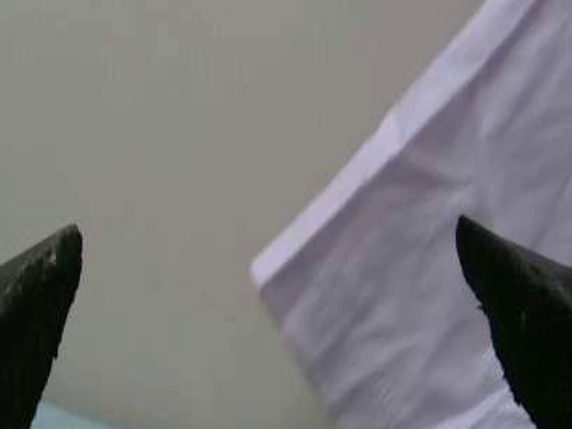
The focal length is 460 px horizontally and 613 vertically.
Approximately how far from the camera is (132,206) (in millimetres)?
592

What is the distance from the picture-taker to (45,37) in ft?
1.805

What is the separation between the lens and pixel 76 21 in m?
0.547

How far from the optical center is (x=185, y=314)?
2.041 feet

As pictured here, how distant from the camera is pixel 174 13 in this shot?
21.47 inches

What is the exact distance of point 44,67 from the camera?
1.828 feet

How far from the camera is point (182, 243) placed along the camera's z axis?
1.973 feet

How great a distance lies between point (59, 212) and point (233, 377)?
0.298 m

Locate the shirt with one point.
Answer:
(516, 157)

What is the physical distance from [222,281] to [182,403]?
0.522 ft

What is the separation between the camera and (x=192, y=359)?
635 millimetres

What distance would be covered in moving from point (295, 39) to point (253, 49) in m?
0.051

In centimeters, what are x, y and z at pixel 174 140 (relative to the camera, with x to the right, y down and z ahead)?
(-14.3, -7.1, 57.4)

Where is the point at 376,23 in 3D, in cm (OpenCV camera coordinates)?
(10.2, -16.5, 54.7)

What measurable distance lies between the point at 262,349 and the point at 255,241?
0.119 m
